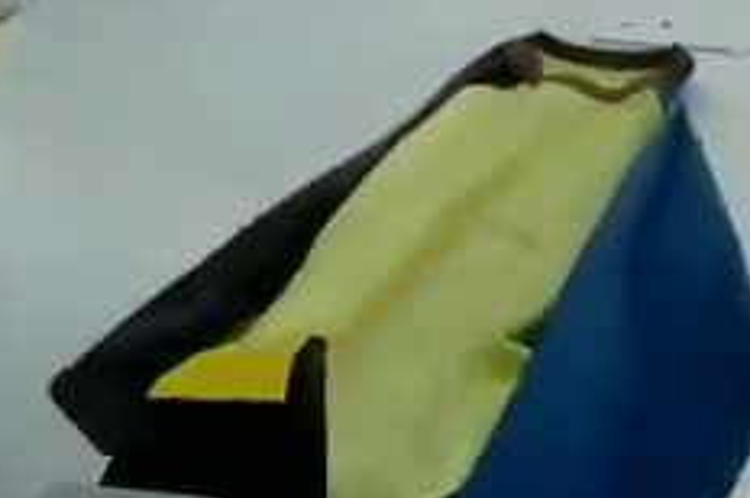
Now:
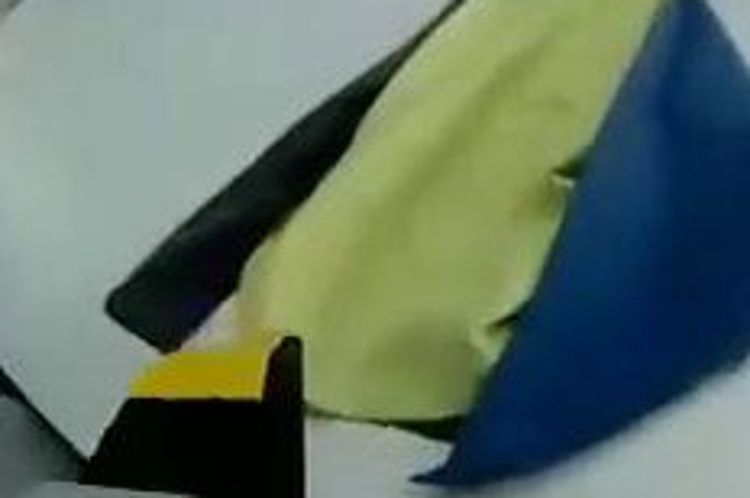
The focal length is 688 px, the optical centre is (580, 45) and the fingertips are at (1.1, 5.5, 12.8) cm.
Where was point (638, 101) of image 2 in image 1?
[611, 247]
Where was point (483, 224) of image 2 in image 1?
[431, 378]
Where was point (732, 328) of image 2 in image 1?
out of view
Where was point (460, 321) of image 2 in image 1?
[394, 495]
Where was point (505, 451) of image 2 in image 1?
out of view
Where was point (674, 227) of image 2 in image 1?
[632, 403]
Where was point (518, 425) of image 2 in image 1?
out of view
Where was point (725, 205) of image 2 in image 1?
[690, 380]
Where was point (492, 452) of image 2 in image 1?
out of view
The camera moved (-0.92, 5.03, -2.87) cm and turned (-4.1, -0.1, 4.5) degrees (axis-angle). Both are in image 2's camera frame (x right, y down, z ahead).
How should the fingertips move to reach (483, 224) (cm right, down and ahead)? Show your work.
Match in image 1: (431, 378)
Lens distortion: too large to triangulate
Depth by eye ≈ 34.0 cm
Right of the camera ≈ -4.9 cm
Down from the camera ≈ 9.1 cm
Offset = (right, down, depth) − fingertips = (-4.9, 9.1, 34.0) − (1.1, 5.5, 12.8) = (-6.0, 3.6, 21.2) cm
Between the fingers? no
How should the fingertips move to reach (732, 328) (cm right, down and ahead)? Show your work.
Match in image 1: out of view, so can't triangulate
Depth by eye ≈ 26.1 cm
Right of the camera ≈ 6.3 cm
Down from the camera ≈ 11.6 cm
Offset = (right, down, depth) − fingertips = (6.3, 11.6, 26.1) − (1.1, 5.5, 12.8) = (5.2, 6.1, 13.3) cm
Between the fingers? no
